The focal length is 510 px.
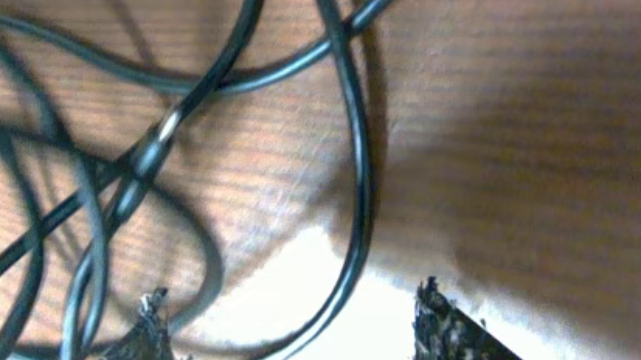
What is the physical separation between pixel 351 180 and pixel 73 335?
11.3 cm

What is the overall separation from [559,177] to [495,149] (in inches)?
0.51

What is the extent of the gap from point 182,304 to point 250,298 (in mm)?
25

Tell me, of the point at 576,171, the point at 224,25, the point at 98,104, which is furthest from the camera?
the point at 98,104

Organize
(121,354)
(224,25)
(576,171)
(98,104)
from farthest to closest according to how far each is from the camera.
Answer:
(98,104) → (224,25) → (576,171) → (121,354)

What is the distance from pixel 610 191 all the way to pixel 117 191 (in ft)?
0.43

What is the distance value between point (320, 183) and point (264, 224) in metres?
0.02

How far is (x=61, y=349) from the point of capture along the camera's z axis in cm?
17.6

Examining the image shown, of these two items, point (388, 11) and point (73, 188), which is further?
point (73, 188)

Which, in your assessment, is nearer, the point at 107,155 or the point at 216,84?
the point at 216,84

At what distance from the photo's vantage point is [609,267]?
0.10m

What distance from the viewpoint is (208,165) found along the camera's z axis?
0.461 ft

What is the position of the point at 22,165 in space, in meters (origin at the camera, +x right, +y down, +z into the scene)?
(-0.111, -0.005, 0.177)

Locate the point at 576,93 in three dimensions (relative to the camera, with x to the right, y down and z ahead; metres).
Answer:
(0.049, -0.017, 0.101)

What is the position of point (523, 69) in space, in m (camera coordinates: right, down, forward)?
(0.041, -0.022, 0.105)

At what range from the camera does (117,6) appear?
0.15m

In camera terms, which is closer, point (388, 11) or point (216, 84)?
point (388, 11)

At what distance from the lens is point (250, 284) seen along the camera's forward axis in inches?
5.45

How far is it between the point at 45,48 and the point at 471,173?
0.14 metres

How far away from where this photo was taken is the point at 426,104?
0.11 m

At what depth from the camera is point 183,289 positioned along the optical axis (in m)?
0.15

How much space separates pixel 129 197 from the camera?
153 millimetres

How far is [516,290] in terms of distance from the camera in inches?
4.32
